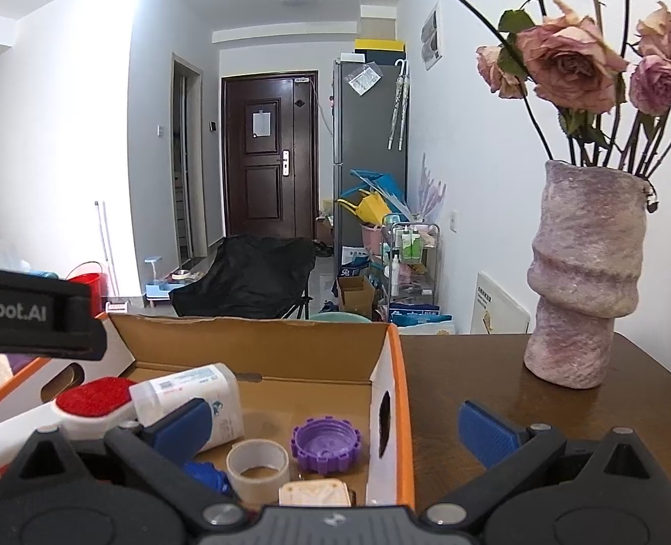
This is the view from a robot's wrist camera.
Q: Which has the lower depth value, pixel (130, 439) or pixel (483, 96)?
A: pixel (130, 439)
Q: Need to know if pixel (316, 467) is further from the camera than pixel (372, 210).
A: no
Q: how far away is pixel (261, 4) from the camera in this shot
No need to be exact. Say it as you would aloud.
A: three hundred seventeen centimetres
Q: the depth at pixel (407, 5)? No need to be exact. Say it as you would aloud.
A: two hundred forty-two centimetres
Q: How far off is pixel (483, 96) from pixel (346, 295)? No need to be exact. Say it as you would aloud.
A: one hundred thirty-four centimetres
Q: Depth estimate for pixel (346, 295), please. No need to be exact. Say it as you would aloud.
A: two hundred twenty-one centimetres
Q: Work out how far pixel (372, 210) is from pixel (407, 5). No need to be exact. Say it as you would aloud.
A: one hundred seventy-three centimetres
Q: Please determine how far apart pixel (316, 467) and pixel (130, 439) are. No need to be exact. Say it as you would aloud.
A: twenty-one centimetres
